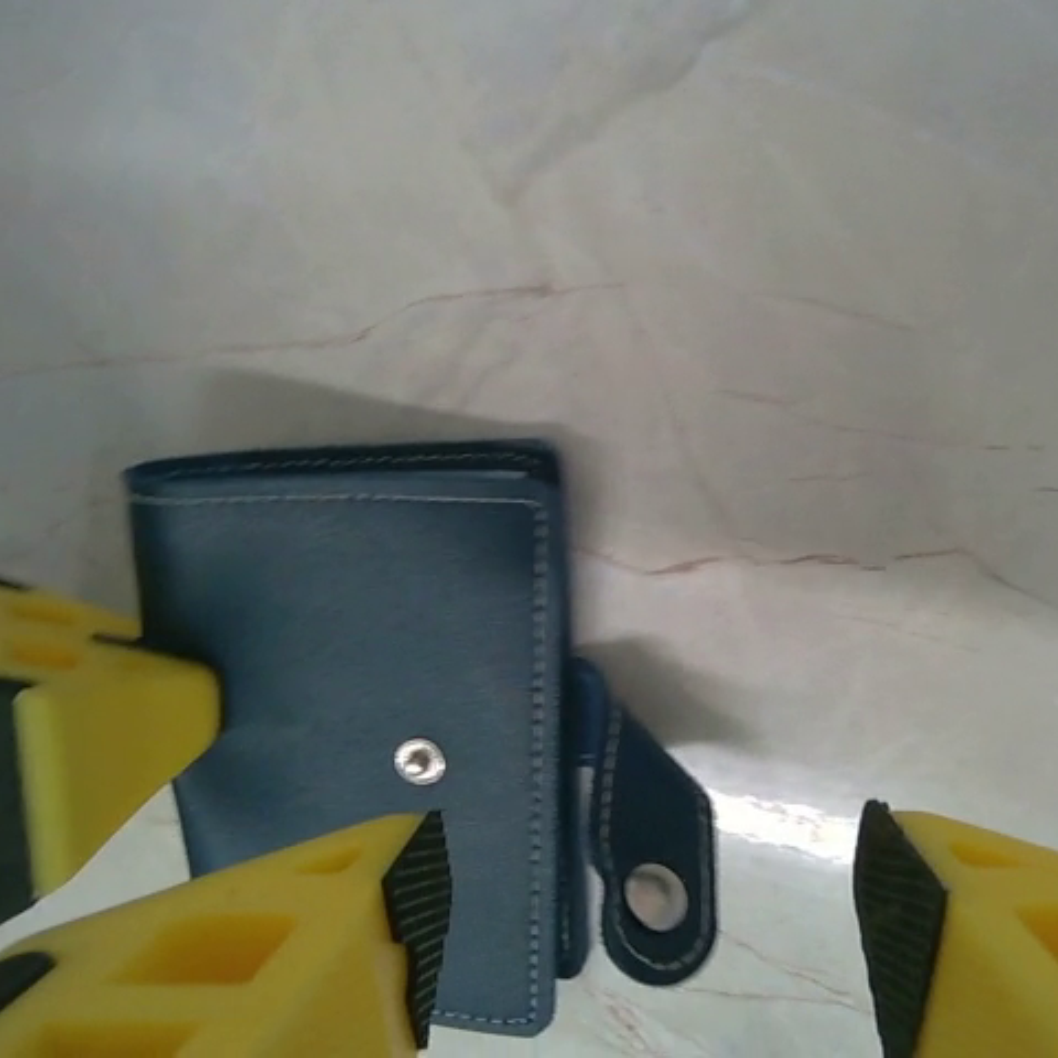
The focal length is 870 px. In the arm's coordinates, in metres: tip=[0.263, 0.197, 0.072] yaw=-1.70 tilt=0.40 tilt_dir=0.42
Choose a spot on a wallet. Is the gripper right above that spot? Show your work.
Wallet: at (371, 596)
Where the gripper would land: (726, 687)
Gap right in the image ≈ -0.061 m
Gap up in the image ≈ 0.016 m
Image right, in the arm's axes = (cos(yaw), sin(yaw)) = (cos(-1.70), sin(-1.70)) = (-0.129, -0.992)
Image up, in the arm's axes = (-sin(yaw), cos(yaw)) = (0.992, -0.129)
Move = gap right × image right + gap up × image up = -0.061 × (-0.129, -0.992) + 0.016 × (0.992, -0.129) = (0.024, 0.058) m
Goal = tip + move = (0.263, 0.197) + (0.024, 0.058) = (0.287, 0.255) m
Length of the move = √(0.024² + 0.058²) = 0.063 m
Lined up (within 0.02 m)? 0.063 ≥ 0.02, so no
